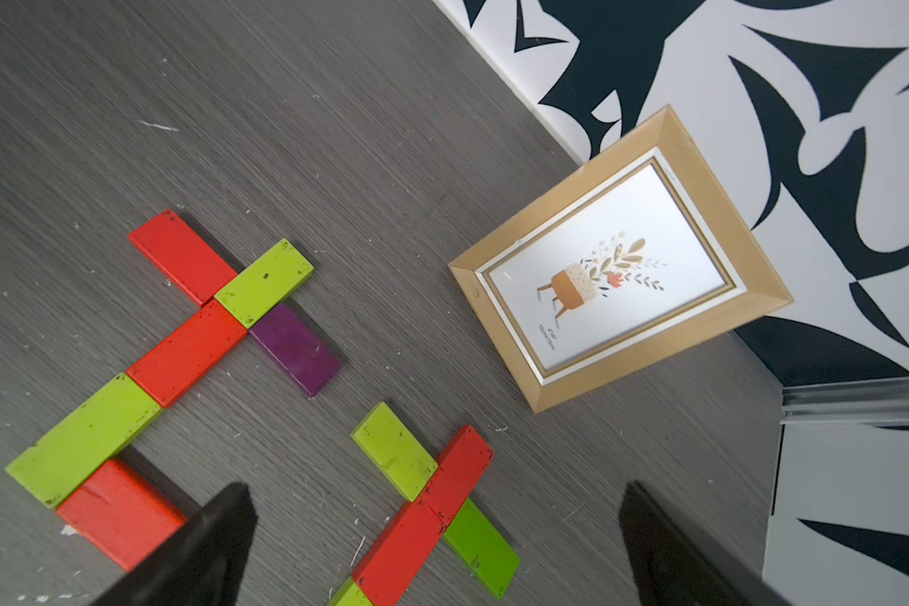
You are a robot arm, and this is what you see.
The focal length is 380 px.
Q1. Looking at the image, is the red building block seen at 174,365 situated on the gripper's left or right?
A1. left

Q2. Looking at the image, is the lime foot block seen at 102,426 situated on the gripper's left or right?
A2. left

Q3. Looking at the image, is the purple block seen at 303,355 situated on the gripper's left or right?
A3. left

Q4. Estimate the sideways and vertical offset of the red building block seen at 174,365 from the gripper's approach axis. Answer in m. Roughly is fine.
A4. 0.16 m to the left, 0.06 m down

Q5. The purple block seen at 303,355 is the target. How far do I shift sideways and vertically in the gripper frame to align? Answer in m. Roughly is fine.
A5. 0.10 m to the left, 0.07 m down

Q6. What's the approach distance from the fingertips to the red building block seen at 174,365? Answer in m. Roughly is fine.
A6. 0.12 m

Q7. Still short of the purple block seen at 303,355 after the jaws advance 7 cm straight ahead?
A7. yes

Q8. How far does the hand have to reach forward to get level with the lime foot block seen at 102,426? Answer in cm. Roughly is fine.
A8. 9 cm

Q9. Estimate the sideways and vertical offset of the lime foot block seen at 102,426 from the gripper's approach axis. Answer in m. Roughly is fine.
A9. 0.19 m to the left, 0.07 m down

